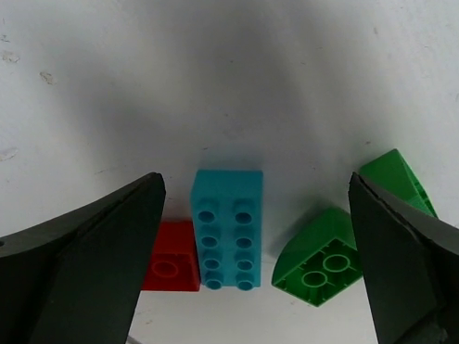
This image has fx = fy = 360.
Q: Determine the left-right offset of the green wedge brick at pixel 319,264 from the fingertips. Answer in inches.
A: 1.2 right
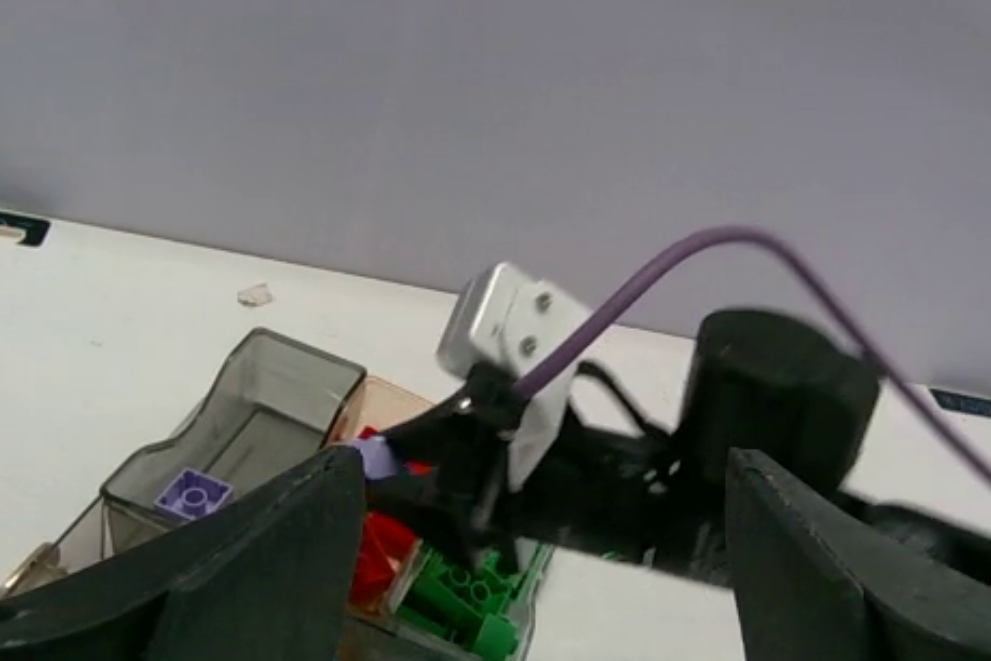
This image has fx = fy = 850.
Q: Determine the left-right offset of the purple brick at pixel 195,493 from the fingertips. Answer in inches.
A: 8.5 left
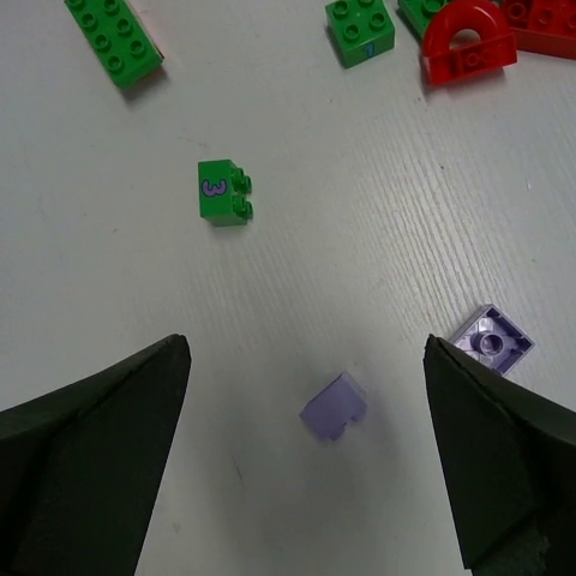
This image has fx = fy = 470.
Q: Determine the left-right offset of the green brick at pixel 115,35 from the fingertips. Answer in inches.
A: 4.7 left
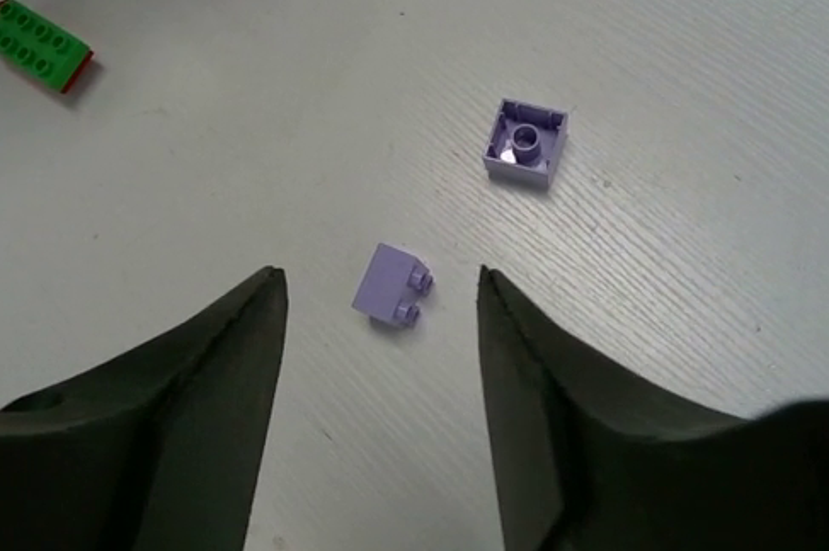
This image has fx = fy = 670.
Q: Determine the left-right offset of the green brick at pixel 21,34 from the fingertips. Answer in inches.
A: 8.7 left
